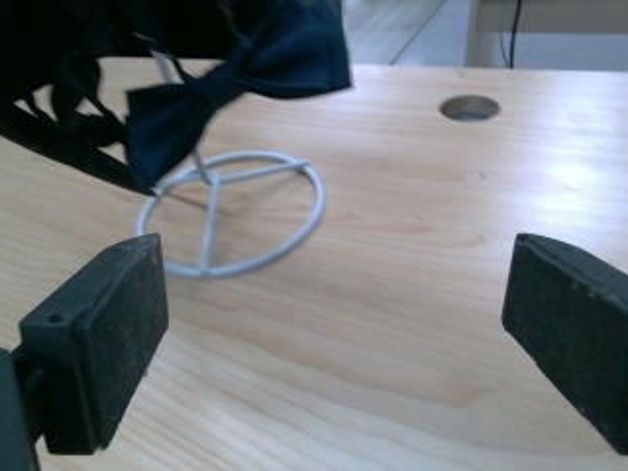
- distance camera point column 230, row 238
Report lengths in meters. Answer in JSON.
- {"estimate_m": 0.286}
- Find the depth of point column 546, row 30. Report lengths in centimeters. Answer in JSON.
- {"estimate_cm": 128.3}
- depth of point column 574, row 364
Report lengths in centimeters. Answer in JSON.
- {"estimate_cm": 7.8}
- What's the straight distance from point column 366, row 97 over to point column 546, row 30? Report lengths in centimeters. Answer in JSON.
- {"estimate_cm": 118.2}
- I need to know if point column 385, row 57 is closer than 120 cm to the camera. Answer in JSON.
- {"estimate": false}
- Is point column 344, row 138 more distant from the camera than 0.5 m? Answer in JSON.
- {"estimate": false}
